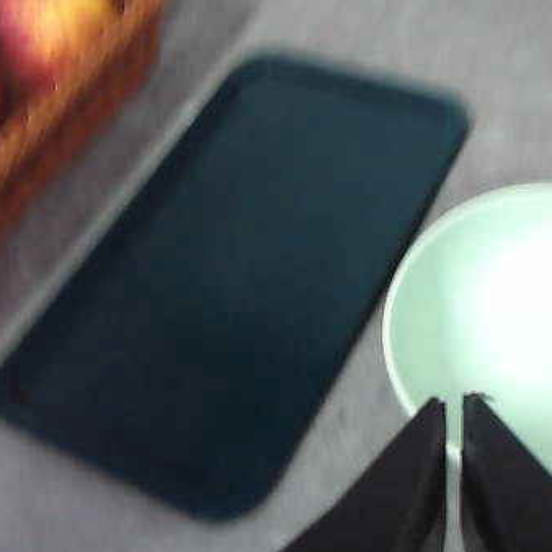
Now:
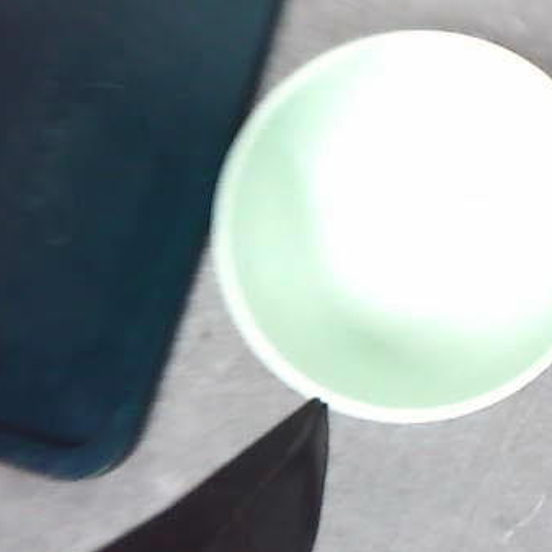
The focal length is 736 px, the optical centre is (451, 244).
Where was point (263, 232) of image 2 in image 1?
[414, 327]
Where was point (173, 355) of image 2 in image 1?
[314, 427]
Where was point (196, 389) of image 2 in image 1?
[324, 462]
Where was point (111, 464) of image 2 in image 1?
[243, 509]
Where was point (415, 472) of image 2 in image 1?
out of view
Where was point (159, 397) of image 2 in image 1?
[291, 464]
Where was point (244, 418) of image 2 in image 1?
hidden
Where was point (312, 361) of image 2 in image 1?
hidden
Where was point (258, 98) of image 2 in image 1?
[418, 236]
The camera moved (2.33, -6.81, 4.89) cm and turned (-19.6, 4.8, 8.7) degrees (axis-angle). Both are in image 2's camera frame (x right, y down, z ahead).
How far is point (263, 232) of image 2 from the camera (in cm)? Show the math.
Same point in image 1: (414, 327)
Lens distortion: small
Corrected for the turn = (414, 327) rotated by (19.6, -4.8, -8.7) degrees = (344, 82)
Shift in y = 82 − 232 = -150 px
Pixels from centre = 82 − 244 = -162 px
Depth = (focal length × move down − pixels from centre × move ahead) / shift = (736 × (-6.81) − (-162) × 4.89) / (-150) = (-5012.16 − (-792.18)) / (-150) = -4219.98 / (-150) = 28.1 cm
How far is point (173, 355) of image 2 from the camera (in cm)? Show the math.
Same point in image 1: (314, 427)
Lens distortion: small
Corrected for the turn = (314, 427) rotated by (19.6, -4.8, -8.7) degrees = (264, 196)
Shift in y = 196 − 355 = -159 px
Pixels from centre = 196 − 244 = -48 px
Depth = (focal length × move down − pixels from centre × move ahead) / shift = (736 × (-6.81) − (-48) × 4.89) / (-159) = (-5012.16 − (-234.72)) / (-159) = -4777.44 / (-159) = 30.0 cm
